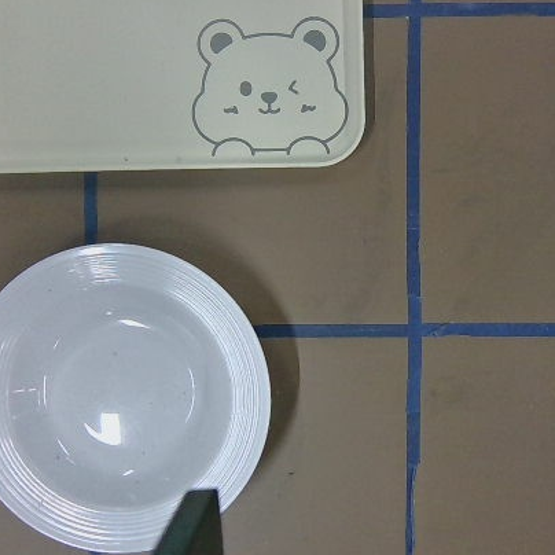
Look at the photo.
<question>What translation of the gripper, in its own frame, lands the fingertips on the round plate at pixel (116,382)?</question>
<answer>19.9 cm to the left, 6.3 cm down and 31.4 cm forward.</answer>
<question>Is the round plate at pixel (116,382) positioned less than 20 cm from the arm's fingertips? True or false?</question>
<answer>False.</answer>
